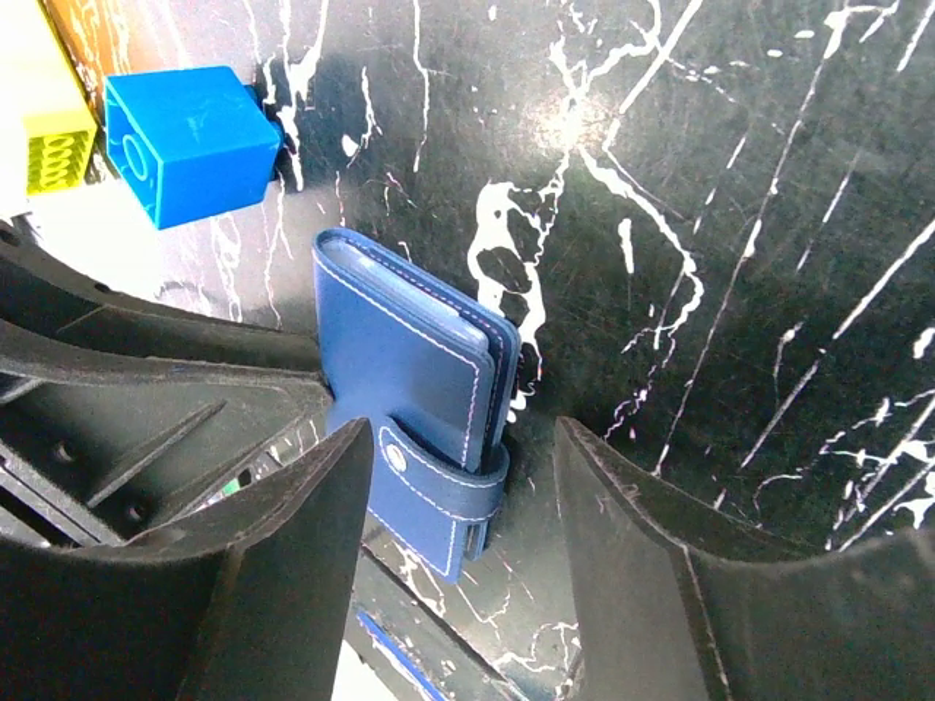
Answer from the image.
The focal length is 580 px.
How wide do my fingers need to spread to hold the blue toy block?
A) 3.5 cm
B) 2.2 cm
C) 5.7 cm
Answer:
C
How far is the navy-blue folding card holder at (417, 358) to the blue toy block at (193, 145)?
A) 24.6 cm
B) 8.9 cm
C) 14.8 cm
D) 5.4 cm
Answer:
B
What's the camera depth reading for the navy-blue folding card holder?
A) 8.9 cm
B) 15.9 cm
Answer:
B
